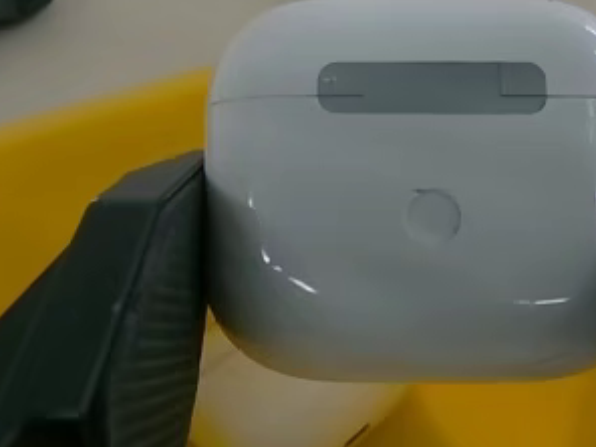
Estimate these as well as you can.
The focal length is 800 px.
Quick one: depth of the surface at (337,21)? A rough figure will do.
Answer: approximately 9 cm
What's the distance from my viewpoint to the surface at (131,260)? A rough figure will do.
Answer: approximately 7 cm
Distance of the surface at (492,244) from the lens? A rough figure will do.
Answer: approximately 8 cm
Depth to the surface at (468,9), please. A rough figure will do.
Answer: approximately 9 cm
